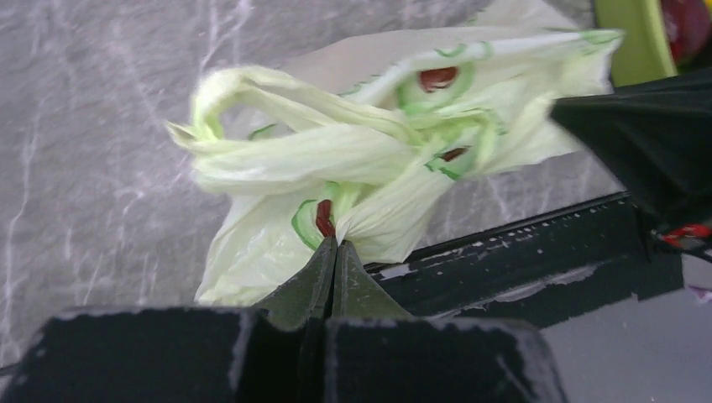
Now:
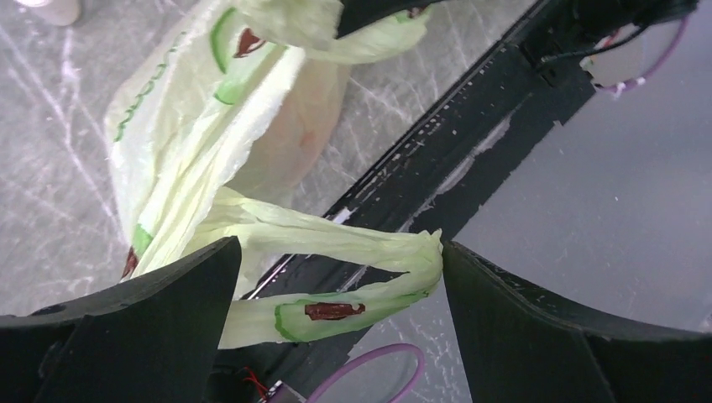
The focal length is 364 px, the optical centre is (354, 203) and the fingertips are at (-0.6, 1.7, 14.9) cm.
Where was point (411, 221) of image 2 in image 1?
[458, 311]
